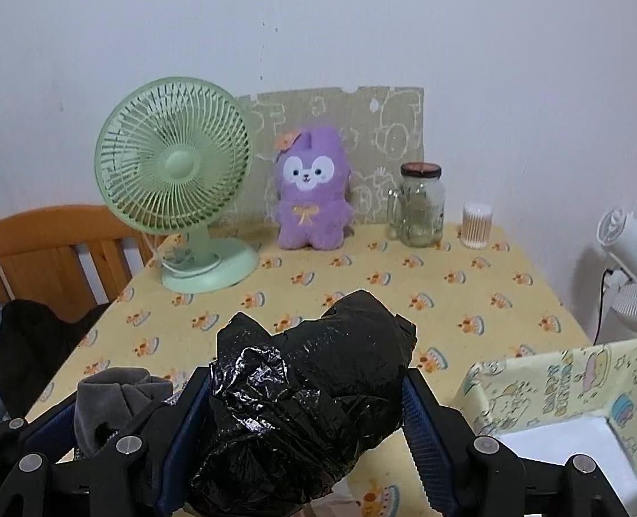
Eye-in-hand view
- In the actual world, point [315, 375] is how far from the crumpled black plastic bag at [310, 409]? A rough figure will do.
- 1 cm.
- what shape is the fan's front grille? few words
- round, like a disc
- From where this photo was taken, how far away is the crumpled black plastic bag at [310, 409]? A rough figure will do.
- 9 cm.
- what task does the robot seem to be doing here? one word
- Tidying
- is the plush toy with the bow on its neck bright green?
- No, the plush toy with the bow is purple.
